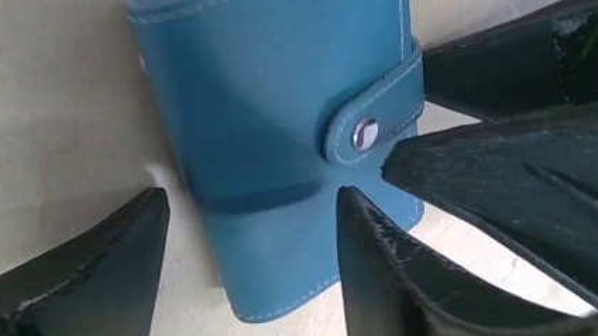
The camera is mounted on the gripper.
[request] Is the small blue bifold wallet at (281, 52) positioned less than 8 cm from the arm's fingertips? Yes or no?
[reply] yes
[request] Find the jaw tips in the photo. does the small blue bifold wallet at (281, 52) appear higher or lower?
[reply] higher
